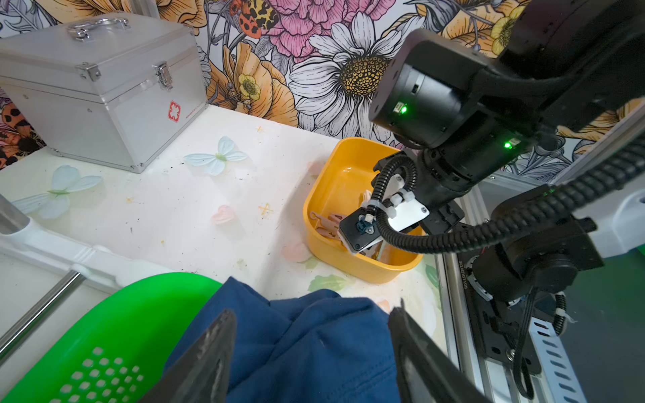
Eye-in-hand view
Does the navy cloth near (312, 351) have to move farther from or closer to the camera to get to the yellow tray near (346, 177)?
farther
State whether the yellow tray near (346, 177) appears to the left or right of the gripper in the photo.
right
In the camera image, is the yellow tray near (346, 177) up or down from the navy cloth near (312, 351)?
up
